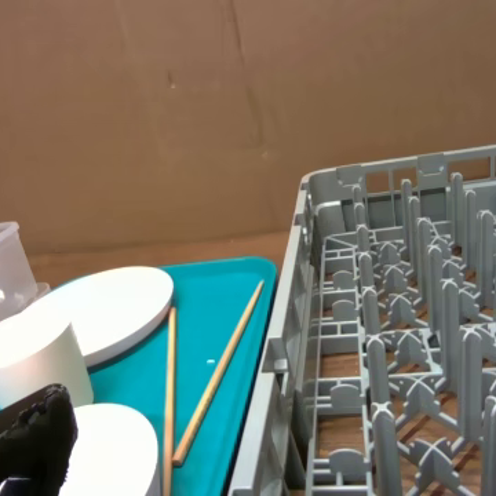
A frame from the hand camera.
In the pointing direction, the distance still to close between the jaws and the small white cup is 0.179 metres.
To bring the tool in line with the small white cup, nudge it left.
